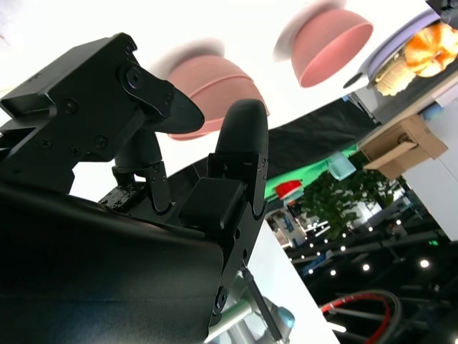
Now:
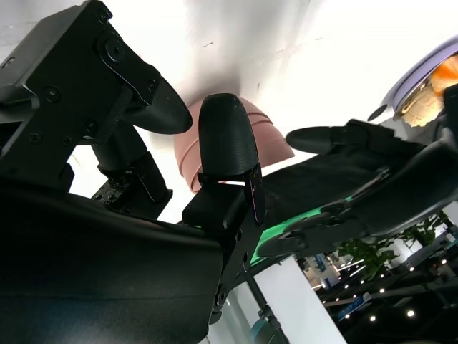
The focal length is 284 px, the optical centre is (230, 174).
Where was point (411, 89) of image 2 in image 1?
[386, 58]
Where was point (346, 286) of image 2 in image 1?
[311, 245]
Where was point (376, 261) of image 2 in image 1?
[340, 222]
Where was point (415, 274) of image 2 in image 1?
[373, 233]
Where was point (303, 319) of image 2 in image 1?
[272, 274]
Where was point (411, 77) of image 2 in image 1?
[385, 48]
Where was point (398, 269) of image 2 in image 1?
[359, 229]
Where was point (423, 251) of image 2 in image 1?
[382, 213]
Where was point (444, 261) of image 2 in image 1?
[398, 222]
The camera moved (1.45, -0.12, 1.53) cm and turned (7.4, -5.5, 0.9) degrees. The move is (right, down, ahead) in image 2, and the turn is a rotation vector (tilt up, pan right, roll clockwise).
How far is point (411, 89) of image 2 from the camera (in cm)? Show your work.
Same point in image 1: (386, 58)
Lens distortion: small
Without the rotation = (386, 58) rotated by (-7.4, 5.5, -0.9) degrees = (414, 91)
Parallax in x = 414 − 411 = 3 px, too small to triangulate
Estimated depth ≈ 59.6 cm
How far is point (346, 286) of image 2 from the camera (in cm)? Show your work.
Same point in image 1: (311, 245)
Lens distortion: small
Without the rotation = (311, 245) rotated by (-7.4, 5.5, -0.9) degrees = (347, 287)
Parallax in x = 347 − 346 = 1 px, too small to triangulate
Estimated depth ≈ 543.5 cm
